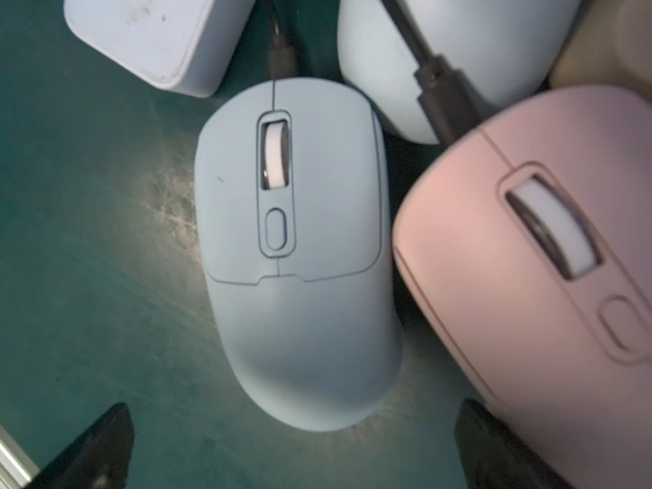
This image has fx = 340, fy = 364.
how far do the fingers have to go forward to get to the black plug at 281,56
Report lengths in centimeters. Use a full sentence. Looking down the gripper's axis, the fingertips are behind the black plug at 281,56 by 5.5 cm.
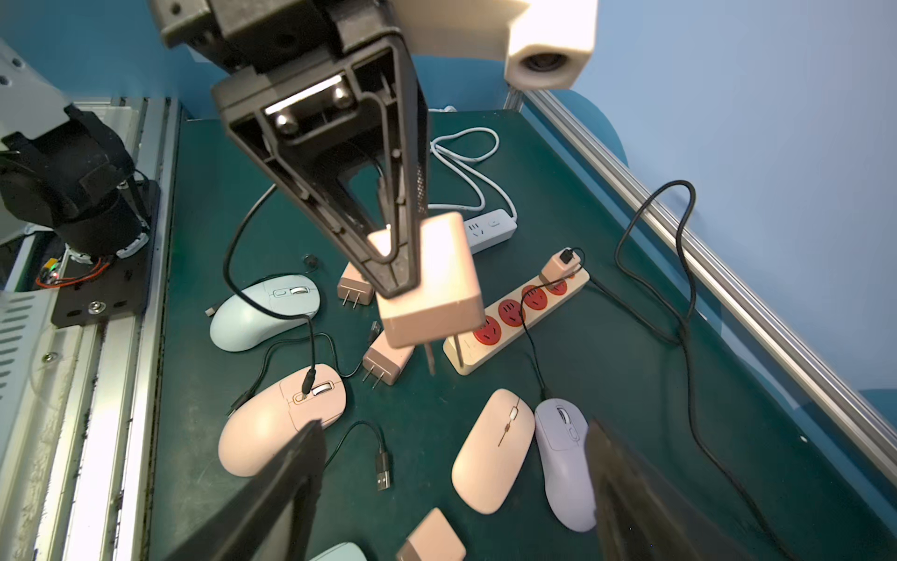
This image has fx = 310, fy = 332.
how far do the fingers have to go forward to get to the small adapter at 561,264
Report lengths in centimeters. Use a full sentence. Looking down the gripper's axis, the fingertips are behind the small adapter at 561,264 by 33.9 cm.
